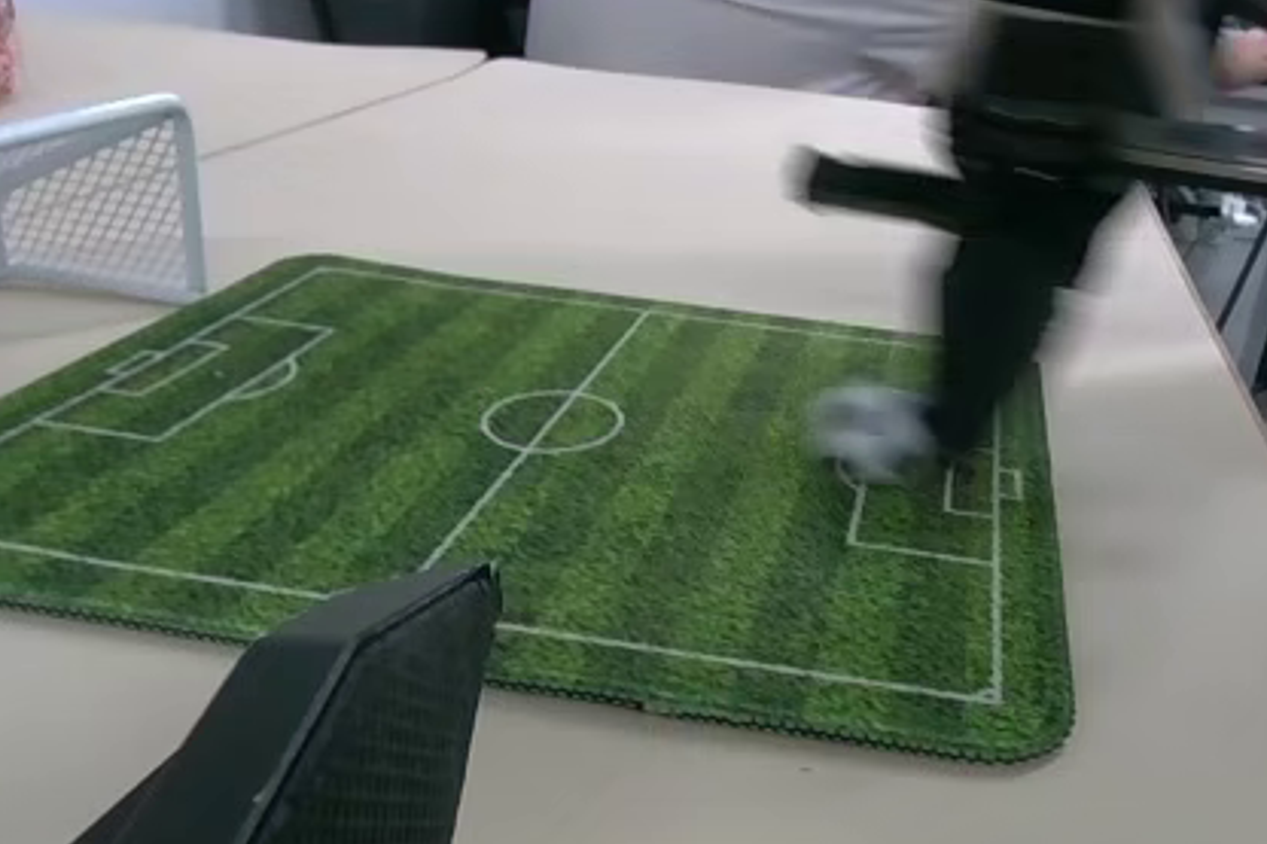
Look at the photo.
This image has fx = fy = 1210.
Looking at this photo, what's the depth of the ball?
approximately 28.1 cm
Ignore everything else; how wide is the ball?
approximately 2.7 cm
